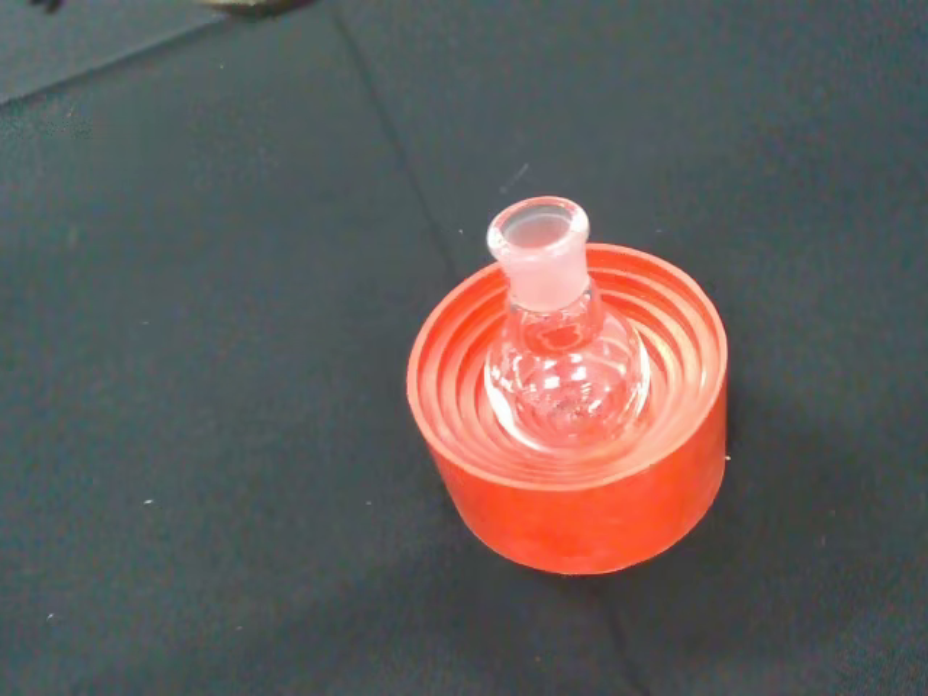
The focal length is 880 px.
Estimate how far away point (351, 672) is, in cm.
26.7
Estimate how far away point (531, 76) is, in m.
0.428
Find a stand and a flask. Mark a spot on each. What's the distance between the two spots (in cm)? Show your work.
Stand: pixel (579, 487), depth: about 23.3 cm
Flask: pixel (564, 363), depth: about 25.2 cm
Difference across the image: about 3.3 cm
Depth difference = 25.2 - 23.3 = 1.9 cm
Straight-line distance = sqrt(difference across the image^2 + depth difference^2) = sqrt(3.3^2 + 1.9^2) = 3.8 cm
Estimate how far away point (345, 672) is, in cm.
26.8
